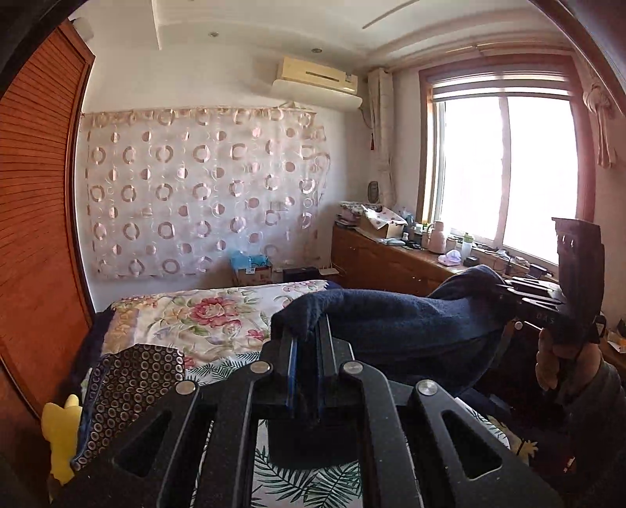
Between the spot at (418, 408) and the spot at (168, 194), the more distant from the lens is the spot at (168, 194).
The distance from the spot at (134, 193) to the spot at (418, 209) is 2.3 m.
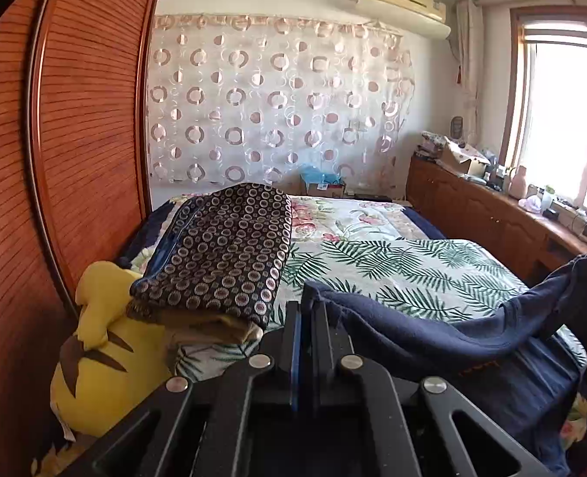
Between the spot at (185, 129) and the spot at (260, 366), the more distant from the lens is the spot at (185, 129).
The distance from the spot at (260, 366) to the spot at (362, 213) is 1.4 m.
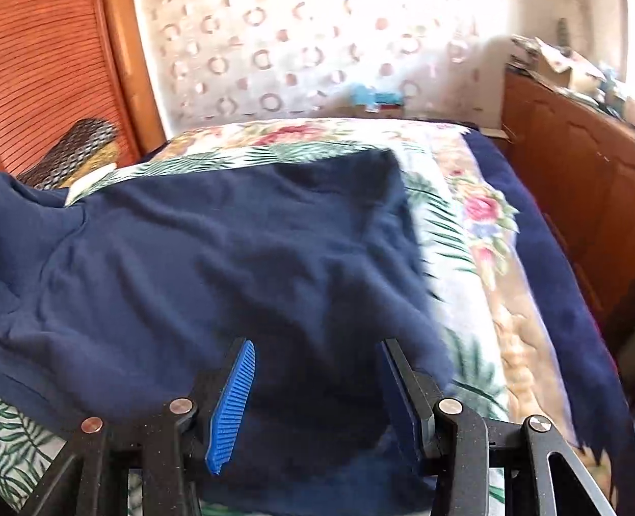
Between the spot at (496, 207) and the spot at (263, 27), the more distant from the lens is the spot at (263, 27).
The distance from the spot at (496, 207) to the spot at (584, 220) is 0.7 m.
